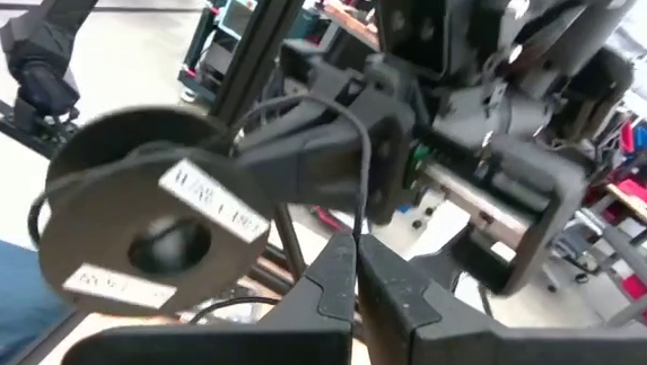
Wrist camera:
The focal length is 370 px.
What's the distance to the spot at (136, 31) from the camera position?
About 279.2 centimetres.
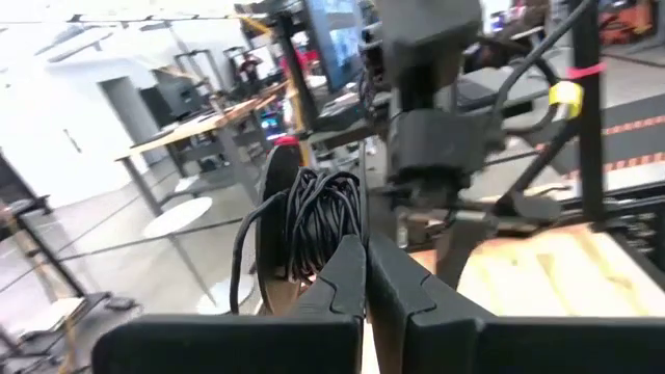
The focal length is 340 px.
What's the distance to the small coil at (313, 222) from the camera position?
About 13.2 centimetres.
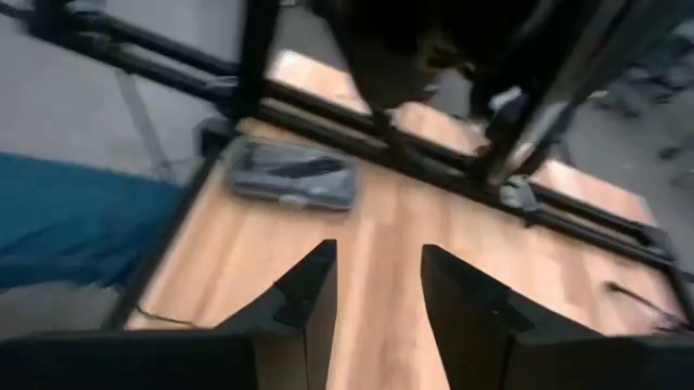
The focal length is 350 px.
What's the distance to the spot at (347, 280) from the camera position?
About 38.7 centimetres.
